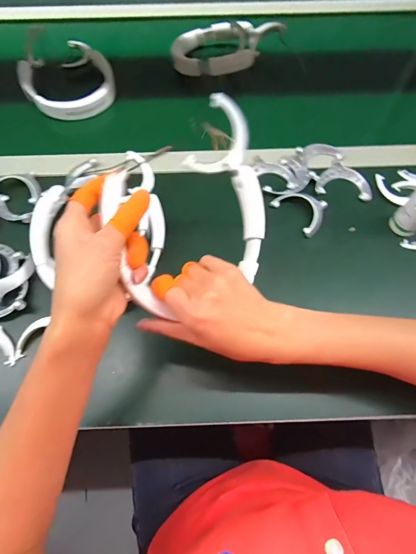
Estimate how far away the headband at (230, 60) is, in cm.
56.7
